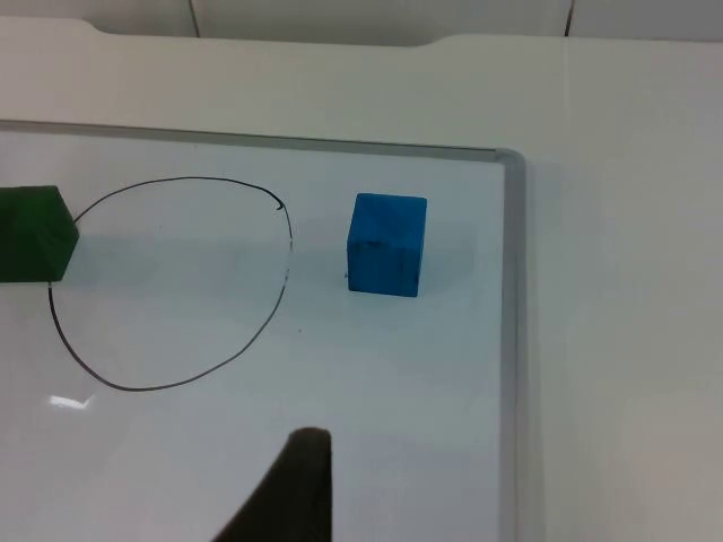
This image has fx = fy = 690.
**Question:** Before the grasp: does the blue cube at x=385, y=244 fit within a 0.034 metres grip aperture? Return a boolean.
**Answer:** false

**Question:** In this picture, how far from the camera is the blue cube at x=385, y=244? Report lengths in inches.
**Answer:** 17.4 inches

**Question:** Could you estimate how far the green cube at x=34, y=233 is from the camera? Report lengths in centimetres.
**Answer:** 46.3 centimetres

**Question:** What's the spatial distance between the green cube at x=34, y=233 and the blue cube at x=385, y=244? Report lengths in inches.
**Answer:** 9.2 inches

